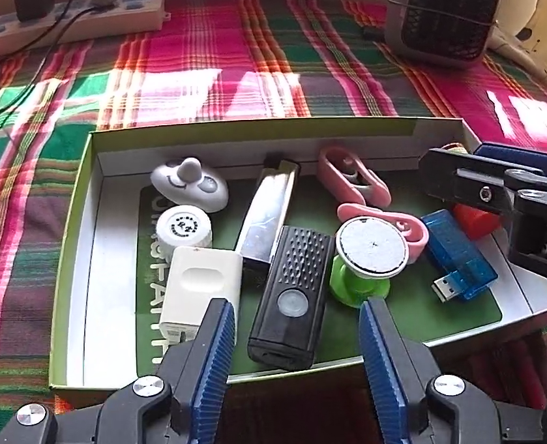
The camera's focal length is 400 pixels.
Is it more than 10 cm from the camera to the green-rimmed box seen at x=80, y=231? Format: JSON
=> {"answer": true}
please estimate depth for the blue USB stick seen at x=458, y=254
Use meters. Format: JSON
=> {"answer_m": 0.202}
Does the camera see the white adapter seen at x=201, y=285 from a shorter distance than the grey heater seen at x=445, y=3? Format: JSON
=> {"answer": true}
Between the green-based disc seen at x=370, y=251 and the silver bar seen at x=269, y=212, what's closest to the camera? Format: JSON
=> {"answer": "green-based disc"}
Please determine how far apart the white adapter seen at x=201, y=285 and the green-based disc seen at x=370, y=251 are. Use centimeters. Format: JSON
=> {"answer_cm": 7.6}
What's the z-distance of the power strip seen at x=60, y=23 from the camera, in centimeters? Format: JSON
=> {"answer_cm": 34.9}
